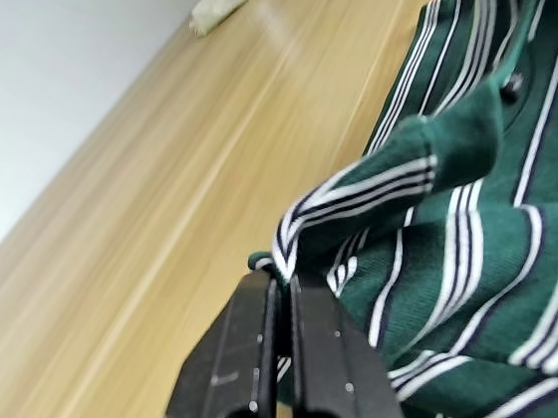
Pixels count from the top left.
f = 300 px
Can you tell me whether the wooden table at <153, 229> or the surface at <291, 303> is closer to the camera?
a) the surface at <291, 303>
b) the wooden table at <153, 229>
a

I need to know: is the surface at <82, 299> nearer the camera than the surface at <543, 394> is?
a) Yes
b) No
b

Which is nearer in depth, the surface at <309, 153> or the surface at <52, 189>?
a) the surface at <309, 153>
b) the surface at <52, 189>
a

